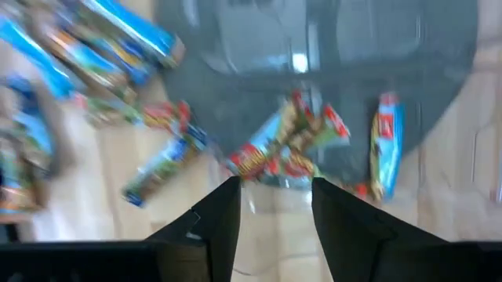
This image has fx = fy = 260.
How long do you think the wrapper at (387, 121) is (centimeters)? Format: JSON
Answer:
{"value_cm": 12.7}
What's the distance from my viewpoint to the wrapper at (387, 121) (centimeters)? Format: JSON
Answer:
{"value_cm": 28.0}
